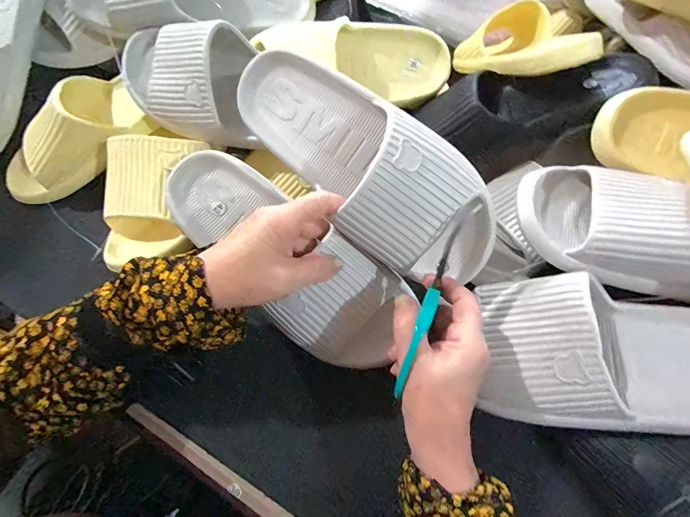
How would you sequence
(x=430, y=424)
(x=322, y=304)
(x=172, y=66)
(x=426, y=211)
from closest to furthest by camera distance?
1. (x=430, y=424)
2. (x=426, y=211)
3. (x=322, y=304)
4. (x=172, y=66)

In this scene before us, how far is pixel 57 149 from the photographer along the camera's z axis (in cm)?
39.6

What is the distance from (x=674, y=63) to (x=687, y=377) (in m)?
0.330

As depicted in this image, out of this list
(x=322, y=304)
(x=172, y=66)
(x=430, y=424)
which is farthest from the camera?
(x=172, y=66)

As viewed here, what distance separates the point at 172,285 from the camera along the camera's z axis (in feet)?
0.842

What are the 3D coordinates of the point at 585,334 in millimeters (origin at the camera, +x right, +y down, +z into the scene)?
(180, 57, 276)

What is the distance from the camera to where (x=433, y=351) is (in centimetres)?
26.6

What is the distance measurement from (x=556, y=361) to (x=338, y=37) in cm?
37.7

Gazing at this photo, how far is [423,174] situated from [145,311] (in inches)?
8.77

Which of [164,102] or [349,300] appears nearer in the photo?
[349,300]

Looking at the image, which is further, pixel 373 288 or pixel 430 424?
pixel 373 288

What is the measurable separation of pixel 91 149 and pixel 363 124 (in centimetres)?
30.9

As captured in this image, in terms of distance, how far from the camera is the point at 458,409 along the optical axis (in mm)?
251

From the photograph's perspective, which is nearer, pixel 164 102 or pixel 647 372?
pixel 647 372

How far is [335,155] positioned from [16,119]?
0.401 m

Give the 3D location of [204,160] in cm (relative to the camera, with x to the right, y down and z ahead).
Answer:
(-13.3, -9.3, 34.9)

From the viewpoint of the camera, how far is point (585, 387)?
0.920 ft

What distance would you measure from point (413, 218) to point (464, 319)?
8.5 centimetres

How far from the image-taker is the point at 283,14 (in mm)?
452

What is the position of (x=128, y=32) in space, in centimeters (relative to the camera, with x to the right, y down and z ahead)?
(-23.6, -24.7, 40.2)

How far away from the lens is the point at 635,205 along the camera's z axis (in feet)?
0.984

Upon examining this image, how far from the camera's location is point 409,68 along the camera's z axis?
43.6cm

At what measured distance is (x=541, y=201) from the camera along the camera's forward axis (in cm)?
33.6
